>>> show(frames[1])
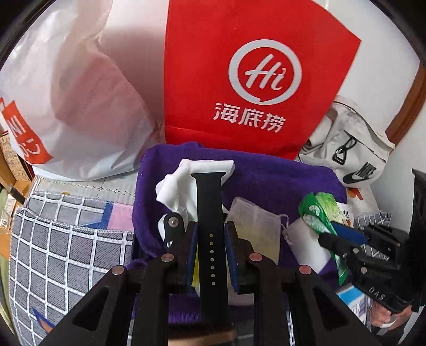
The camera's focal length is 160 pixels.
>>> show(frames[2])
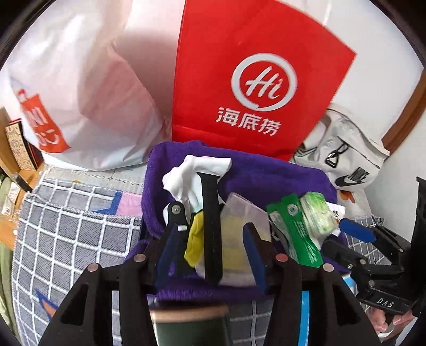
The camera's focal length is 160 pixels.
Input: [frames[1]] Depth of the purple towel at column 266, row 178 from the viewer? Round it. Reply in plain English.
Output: The purple towel at column 266, row 178 appears at a camera distance of 25cm.
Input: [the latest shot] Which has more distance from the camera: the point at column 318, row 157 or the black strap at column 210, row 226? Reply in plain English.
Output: Of the two, the black strap at column 210, row 226 and the point at column 318, row 157, the farther is the point at column 318, row 157.
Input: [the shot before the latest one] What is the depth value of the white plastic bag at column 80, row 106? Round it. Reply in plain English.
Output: The distance from the camera to the white plastic bag at column 80, row 106 is 10cm.
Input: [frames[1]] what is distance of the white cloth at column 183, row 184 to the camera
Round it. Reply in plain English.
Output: Measured from the camera, the white cloth at column 183, row 184 is 16cm away.
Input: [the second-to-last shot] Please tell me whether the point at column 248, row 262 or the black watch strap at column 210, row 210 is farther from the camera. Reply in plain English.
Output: From the camera's viewpoint, the farther of the point at column 248, row 262 and the black watch strap at column 210, row 210 is the black watch strap at column 210, row 210.
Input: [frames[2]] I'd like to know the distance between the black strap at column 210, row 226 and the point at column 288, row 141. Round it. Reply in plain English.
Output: The distance from the black strap at column 210, row 226 to the point at column 288, row 141 is 19cm.
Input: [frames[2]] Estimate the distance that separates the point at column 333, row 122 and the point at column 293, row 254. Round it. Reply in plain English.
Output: The distance of the point at column 333, row 122 from the point at column 293, row 254 is about 24cm.
